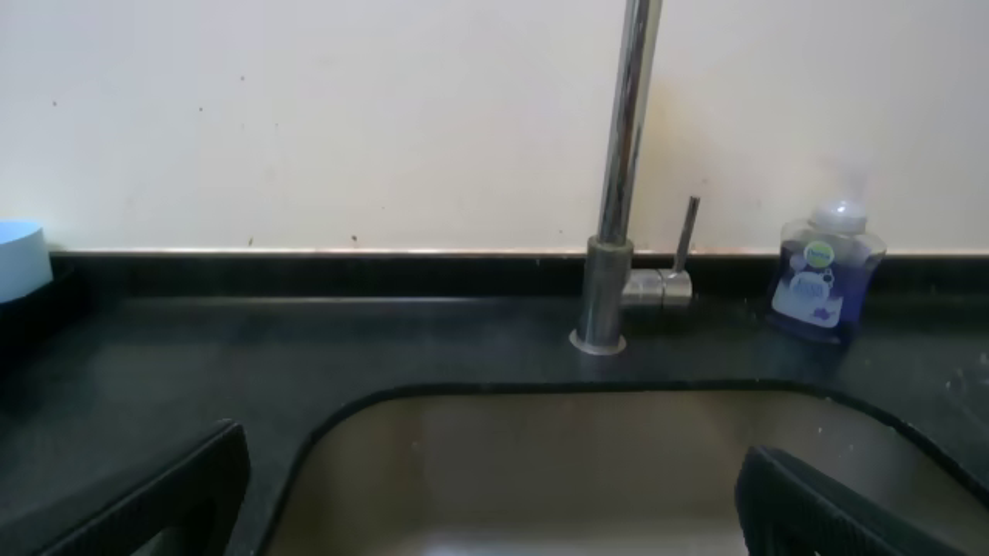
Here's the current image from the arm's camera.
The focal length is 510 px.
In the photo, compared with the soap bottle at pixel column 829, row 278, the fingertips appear lower.
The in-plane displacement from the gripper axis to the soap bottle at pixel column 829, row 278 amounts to 0.29 m right and 0.13 m down.
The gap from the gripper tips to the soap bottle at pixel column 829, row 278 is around 0.45 m.
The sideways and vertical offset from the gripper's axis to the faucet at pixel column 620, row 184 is 0.09 m right and 0.04 m down.
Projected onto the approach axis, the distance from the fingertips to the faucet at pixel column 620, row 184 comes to 0.30 m.
